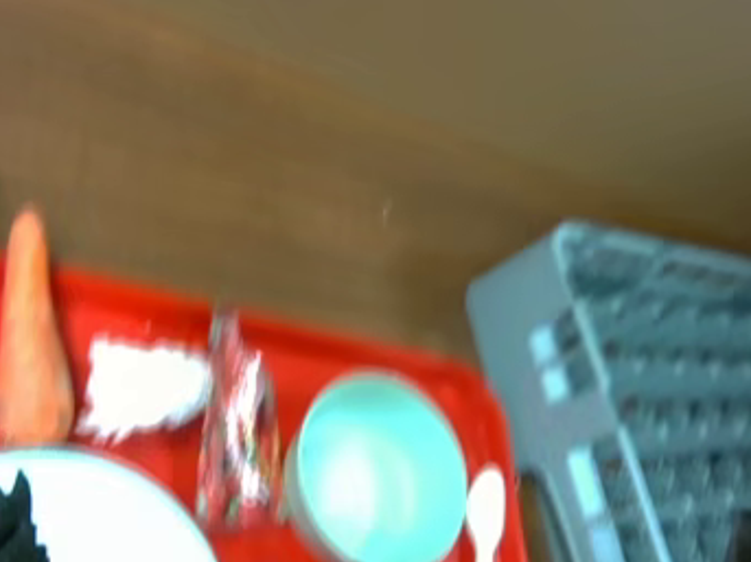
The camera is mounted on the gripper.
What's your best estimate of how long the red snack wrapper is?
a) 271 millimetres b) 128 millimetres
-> b
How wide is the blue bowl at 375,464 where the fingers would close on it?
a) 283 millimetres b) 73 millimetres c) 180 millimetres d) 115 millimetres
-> d
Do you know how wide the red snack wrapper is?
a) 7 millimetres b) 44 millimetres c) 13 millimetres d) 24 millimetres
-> b
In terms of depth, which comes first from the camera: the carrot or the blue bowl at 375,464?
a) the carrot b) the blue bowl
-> a
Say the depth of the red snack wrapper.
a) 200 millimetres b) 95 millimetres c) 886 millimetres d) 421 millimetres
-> d
